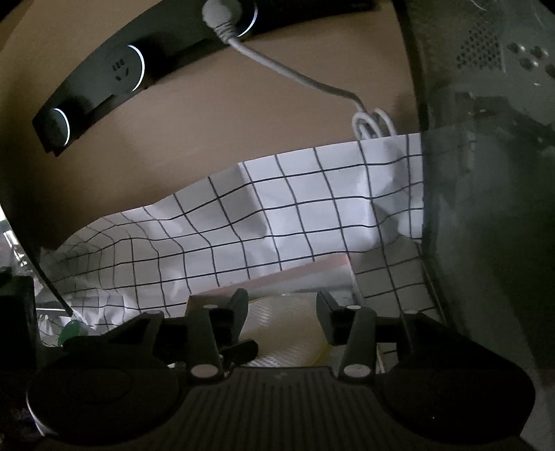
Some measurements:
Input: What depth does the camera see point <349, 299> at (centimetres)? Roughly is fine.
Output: That's 28 centimetres.
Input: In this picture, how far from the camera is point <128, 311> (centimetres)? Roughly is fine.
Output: 36 centimetres, roughly.
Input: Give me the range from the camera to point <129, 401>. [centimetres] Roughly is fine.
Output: About 4 centimetres from the camera.
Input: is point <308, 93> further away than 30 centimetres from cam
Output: No.
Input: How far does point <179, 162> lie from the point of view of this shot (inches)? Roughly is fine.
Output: It's roughly 12 inches from the lens.
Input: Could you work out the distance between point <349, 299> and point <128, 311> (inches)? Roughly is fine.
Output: They're about 14 inches apart.
